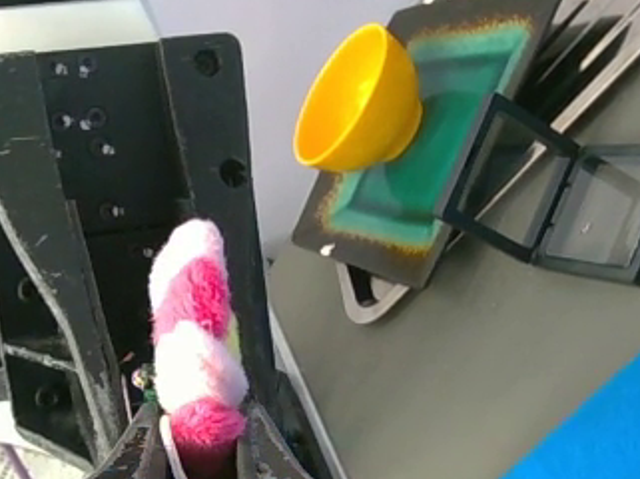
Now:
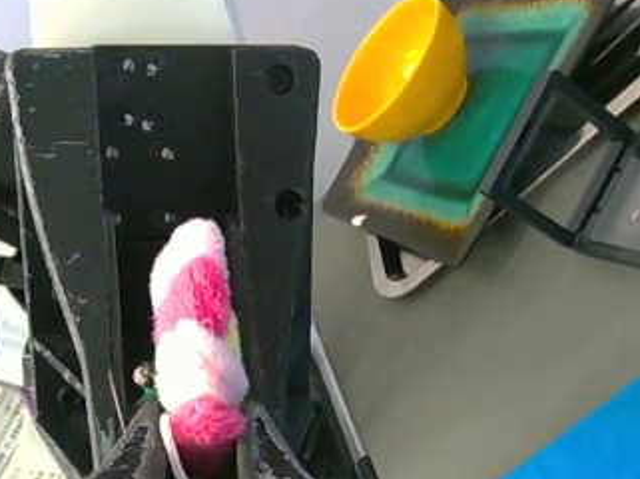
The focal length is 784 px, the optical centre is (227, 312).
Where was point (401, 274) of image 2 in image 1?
[372, 300]
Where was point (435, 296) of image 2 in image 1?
[405, 320]
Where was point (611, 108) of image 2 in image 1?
[556, 126]
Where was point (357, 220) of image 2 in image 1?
[326, 250]
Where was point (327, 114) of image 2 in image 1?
[289, 148]
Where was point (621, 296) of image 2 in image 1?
[579, 307]
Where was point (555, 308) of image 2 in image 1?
[519, 324]
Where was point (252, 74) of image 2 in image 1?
moved
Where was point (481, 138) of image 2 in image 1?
[438, 162]
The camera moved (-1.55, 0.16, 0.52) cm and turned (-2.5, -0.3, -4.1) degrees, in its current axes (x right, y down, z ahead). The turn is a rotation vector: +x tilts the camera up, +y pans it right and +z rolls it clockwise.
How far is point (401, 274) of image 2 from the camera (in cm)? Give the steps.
Match in image 1: (372, 300)
Lens distortion: small
Without the rotation = (372, 300) rotated by (2.5, 0.3, 4.1) degrees = (378, 276)
Parallax in x = 378 − 401 = -23 px
Pixels from centre = 378 − 227 = 151 px
Depth = (focal length × move right − pixels from centre × move ahead) ÷ parallax = (784 × (-1.55) − 151 × 0.52) ÷ (-23) = (-1215.2 − 78.52) ÷ (-23) = -1293.72 ÷ (-23) = 56.2 cm
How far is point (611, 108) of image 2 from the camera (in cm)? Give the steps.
Match in image 1: (556, 126)
Lens distortion: small
Without the rotation = (556, 126) rotated by (2.5, 0.3, 4.1) degrees = (578, 114)
Parallax in x = 578 − 611 = -33 px
Pixels from centre = 578 − 227 = 351 px
Depth = (focal length × move right − pixels from centre × move ahead) ÷ parallax = (784 × (-1.55) − 351 × 0.52) ÷ (-33) = (-1215.2 − 182.52) ÷ (-33) = -1397.72 ÷ (-33) = 42.4 cm
